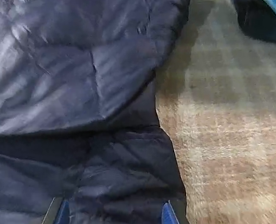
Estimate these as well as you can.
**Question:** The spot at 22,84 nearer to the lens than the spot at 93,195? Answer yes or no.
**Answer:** No

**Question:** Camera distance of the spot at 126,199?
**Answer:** Roughly 14.1 cm

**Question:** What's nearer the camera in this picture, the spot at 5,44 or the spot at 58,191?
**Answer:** The spot at 58,191

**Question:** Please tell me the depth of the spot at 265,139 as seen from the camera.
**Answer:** Roughly 17.8 cm

